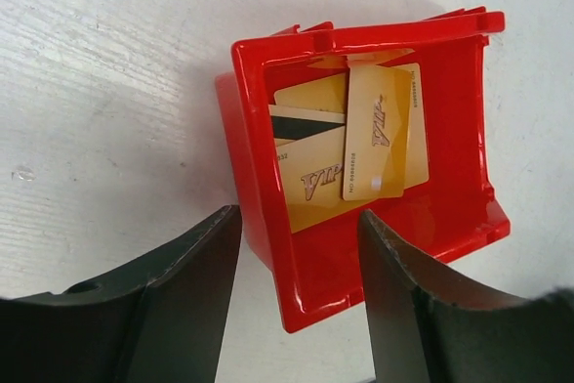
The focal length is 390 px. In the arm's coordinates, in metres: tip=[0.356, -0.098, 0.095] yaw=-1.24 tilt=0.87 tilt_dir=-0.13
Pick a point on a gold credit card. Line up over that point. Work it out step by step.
Gold credit card: pixel (378, 103)
Going straight down, the gripper lands at: (248, 192)
Offset right in the picture ≈ 0.088 m
Offset up in the picture ≈ 0.049 m
Picture right, in the arm's axes = (cos(yaw), sin(yaw)) = (cos(-1.24), sin(-1.24)) = (0.325, -0.946)
Picture up, in the arm's axes = (-sin(yaw), cos(yaw)) = (0.946, 0.325)
Move = offset right × picture right + offset up × picture up = 0.088 × (0.325, -0.946) + 0.049 × (0.946, 0.325) = (0.075, -0.067) m
Target = tip + move = (0.356, -0.098) + (0.075, -0.067) = (0.431, -0.165) m
Distance to move = √(0.075² + (-0.067)²) = 0.101 m
Lined up to begin with (within 0.02 m)? 0.101 ≥ 0.02, so no
